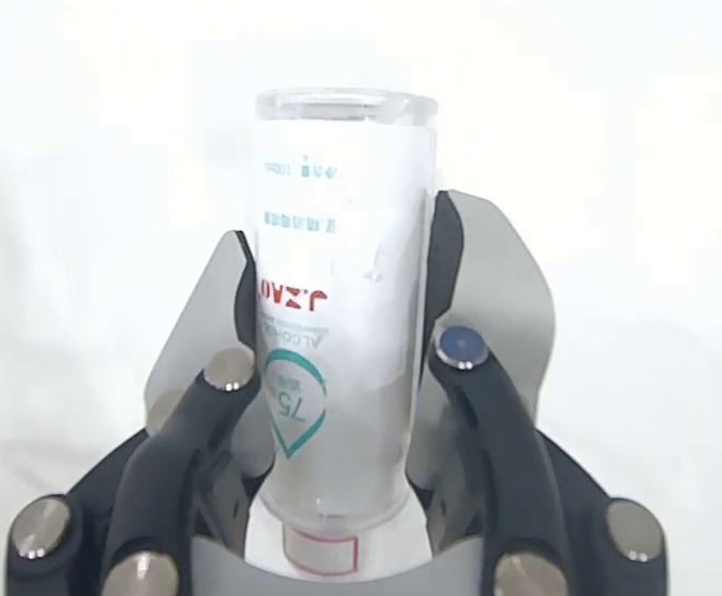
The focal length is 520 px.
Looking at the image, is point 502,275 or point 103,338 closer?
point 502,275

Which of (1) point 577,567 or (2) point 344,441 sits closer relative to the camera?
(1) point 577,567

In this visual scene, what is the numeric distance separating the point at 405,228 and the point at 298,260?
0.071 ft

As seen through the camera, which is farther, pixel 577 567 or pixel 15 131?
pixel 15 131

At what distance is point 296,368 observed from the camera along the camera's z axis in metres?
0.108

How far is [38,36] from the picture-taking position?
159 millimetres

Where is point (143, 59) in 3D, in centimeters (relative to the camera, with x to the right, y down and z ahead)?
(-7.1, -7.4, 15.7)

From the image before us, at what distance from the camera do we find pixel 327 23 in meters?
0.149

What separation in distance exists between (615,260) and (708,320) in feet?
0.111

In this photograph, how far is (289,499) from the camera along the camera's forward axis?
0.117 meters

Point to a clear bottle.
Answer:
[343, 184]

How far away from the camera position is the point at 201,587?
67 mm

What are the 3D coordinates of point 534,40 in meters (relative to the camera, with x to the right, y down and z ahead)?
(0.051, -0.074, 0.145)

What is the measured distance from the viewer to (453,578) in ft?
0.220

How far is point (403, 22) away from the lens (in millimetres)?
147

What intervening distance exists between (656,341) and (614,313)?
0.051ft

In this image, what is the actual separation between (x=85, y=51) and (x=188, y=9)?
0.037 m

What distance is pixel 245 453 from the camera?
8.9 centimetres
